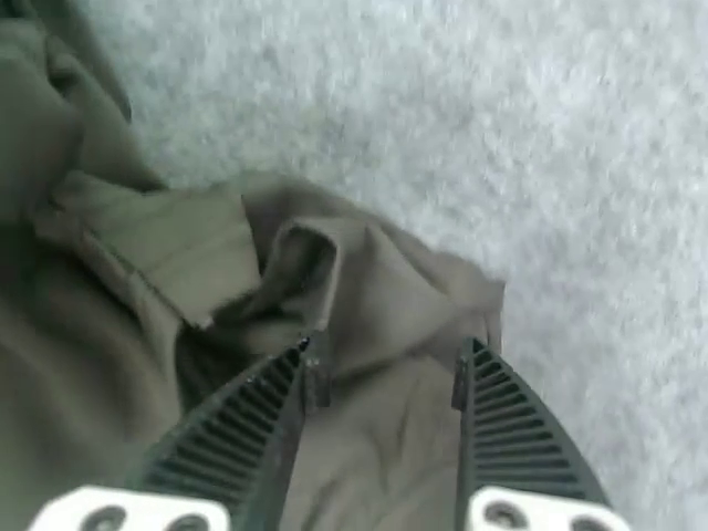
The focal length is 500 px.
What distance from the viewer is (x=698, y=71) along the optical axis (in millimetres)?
197

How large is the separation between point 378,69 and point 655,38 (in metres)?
0.111

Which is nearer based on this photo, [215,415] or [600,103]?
[215,415]

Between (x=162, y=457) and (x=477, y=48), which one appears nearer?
(x=162, y=457)

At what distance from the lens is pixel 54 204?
0.126 metres

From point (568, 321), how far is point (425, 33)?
4.65 inches

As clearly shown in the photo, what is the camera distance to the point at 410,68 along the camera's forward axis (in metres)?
0.176

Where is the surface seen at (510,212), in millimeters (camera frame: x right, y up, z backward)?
(59, 18, -185)

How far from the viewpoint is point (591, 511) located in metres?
0.072

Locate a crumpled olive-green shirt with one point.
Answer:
(167, 333)

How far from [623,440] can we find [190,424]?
179mm

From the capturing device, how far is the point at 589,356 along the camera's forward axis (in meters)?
0.194

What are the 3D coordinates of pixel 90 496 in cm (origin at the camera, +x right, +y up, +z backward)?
(-3.7, -3.4, -7.2)

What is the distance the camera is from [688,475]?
0.675 ft

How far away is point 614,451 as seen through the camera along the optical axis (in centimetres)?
19.9

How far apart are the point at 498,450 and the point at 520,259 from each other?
110 mm

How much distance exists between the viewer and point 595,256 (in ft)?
0.631
